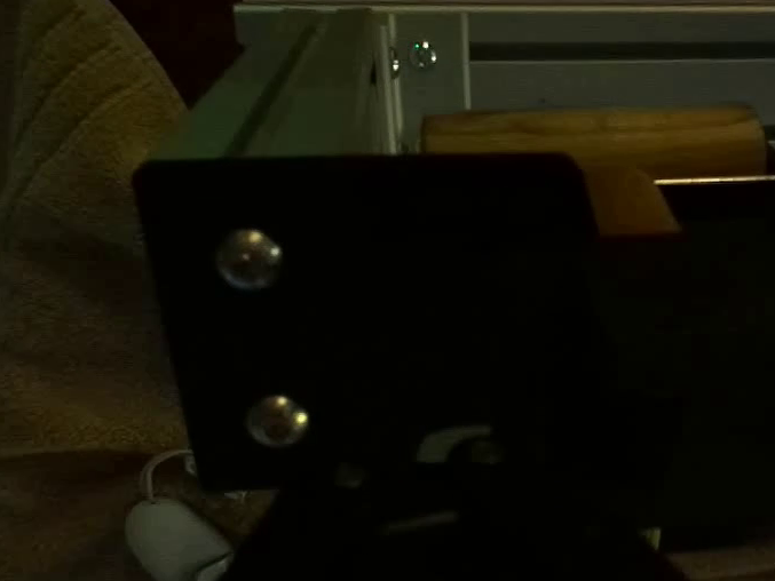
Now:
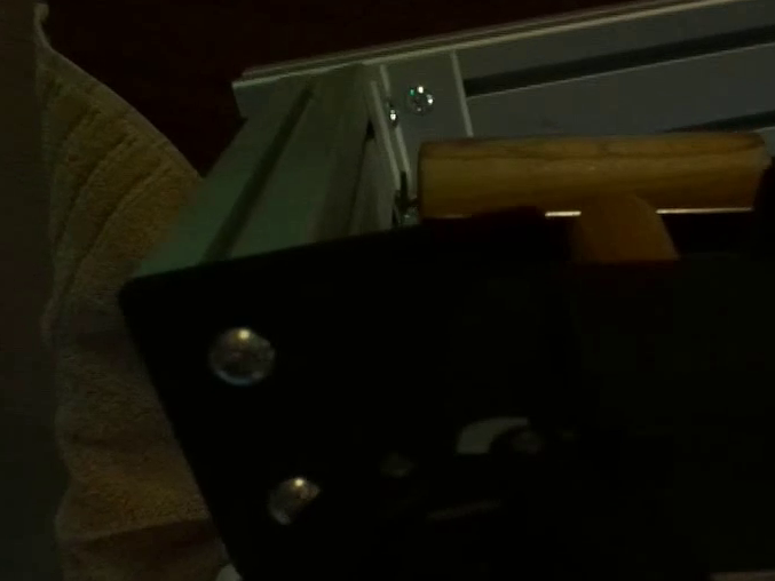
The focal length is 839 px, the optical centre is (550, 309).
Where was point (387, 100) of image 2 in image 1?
[392, 49]
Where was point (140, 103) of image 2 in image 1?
[129, 11]
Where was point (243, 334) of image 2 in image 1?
[254, 236]
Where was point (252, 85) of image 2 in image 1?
[255, 11]
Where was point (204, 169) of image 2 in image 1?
[189, 90]
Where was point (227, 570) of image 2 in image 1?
[142, 507]
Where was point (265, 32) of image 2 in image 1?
out of view
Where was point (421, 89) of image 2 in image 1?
[426, 45]
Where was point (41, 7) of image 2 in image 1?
out of view
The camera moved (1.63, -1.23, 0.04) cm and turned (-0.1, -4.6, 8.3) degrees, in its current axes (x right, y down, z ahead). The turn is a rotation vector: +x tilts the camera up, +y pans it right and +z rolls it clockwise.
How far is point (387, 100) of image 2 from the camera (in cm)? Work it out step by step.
In image 1: (392, 49)
Lens distortion: small
Corrected for the turn = (392, 49) rotated by (0.1, 4.6, -8.3) degrees = (425, 71)
Disparity in x = 425 - 387 = 38 px
Pixels from centre = 425 - 550 = -125 px
Depth = (focal length * move right - pixels from centre * move ahead) / disparity = (839 * 1.63 - (-125) * 0.04) / 38 = (1367.57 - (-5)) / 38 = 1372.57 / 38 = 36.1 cm
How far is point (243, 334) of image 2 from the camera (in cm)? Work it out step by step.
In image 1: (254, 236)
Lens distortion: small
Corrected for the turn = (254, 236) rotated by (0.1, 4.6, -8.3) degrees = (320, 274)
Disparity in x = 320 - 243 = 77 px
Pixels from centre = 320 - 550 = -230 px
Depth = (focal length * move right - pixels from centre * move ahead) / disparity = (839 * 1.63 - (-230) * 0.04) / 77 = (1367.57 - (-9.2)) / 77 = 1376.77 / 77 = 17.9 cm
